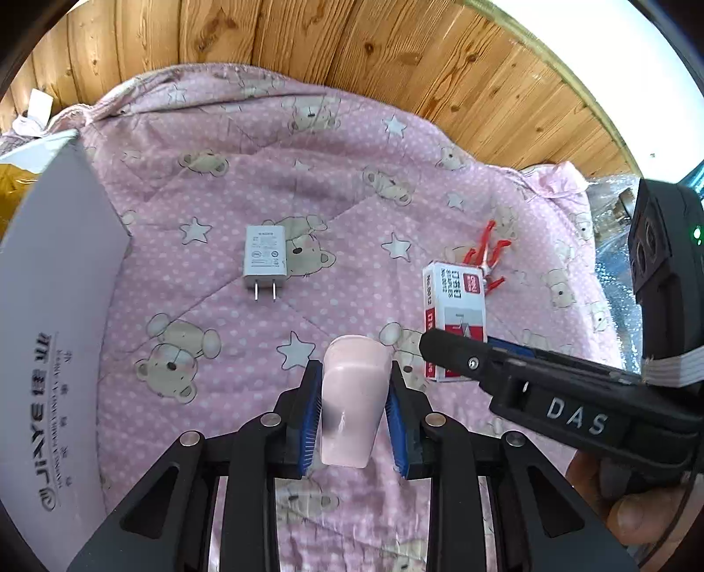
Ranking the pink stapler seen at (352, 408) and the quilt seen at (352, 184) by depth, the farther comes out as the quilt.
The camera is separated from pixel (313, 501) by 14.9cm.
The camera is separated from pixel (425, 174) by 28.9cm.
Pixel (534, 370) has a depth from the camera of 6.8cm.
Between pixel (561, 222) and pixel (256, 176), the one lying at greater depth is pixel (561, 222).
Comparing pixel (358, 72) and pixel (298, 404), the smaller distance from the camera belongs to pixel (298, 404).
